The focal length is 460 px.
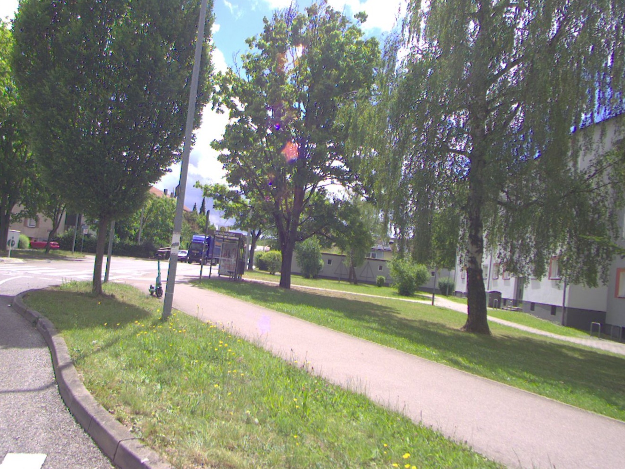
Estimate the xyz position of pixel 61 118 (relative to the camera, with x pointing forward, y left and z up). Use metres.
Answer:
(9.74, 5.51, 2.45)

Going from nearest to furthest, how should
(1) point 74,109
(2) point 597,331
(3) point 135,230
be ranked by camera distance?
(1) point 74,109
(2) point 597,331
(3) point 135,230

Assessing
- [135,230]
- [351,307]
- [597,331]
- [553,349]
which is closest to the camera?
[553,349]

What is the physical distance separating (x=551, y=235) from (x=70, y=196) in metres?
14.0

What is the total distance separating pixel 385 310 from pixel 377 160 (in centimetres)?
802

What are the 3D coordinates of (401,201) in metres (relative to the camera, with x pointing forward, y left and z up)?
(17.08, -3.10, 1.11)

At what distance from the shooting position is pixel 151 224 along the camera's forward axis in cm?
6036

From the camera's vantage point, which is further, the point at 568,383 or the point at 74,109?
the point at 74,109

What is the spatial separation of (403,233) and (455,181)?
2.47 meters

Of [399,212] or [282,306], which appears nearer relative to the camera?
[282,306]

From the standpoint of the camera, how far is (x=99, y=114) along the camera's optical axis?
385 inches

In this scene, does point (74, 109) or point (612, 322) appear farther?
point (612, 322)

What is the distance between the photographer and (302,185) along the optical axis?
23.8m

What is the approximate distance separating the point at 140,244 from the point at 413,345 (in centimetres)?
5503

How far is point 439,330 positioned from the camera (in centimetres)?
1564

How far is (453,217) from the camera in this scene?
51.0 ft

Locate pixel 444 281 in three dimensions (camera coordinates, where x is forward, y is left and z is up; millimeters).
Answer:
(53174, -14352, -5068)

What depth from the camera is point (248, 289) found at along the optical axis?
20.7 metres

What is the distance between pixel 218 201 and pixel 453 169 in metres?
16.8

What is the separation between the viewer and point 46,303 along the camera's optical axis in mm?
9164

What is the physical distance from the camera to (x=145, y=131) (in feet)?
34.0

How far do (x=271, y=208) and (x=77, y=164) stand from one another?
15408mm

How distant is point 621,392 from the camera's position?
818 cm
